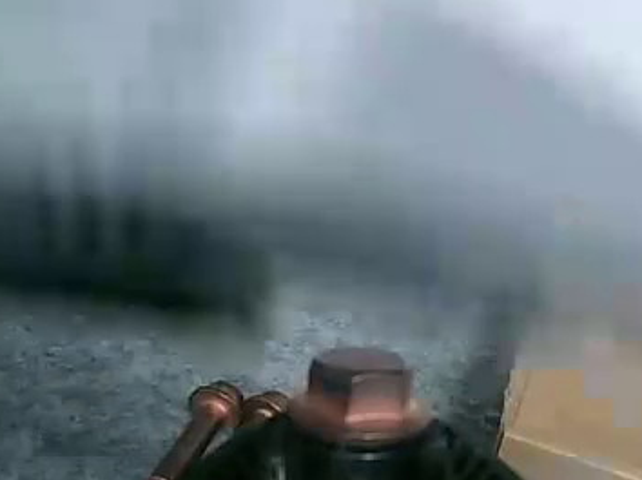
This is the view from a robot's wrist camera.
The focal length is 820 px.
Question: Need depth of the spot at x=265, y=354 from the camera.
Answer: ~0.331 m.

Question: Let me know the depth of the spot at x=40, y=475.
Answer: ~0.268 m.

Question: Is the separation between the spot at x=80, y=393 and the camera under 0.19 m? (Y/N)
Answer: N.

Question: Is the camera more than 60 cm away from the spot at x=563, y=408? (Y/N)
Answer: N.

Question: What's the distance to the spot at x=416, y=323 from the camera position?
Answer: ~0.360 m.

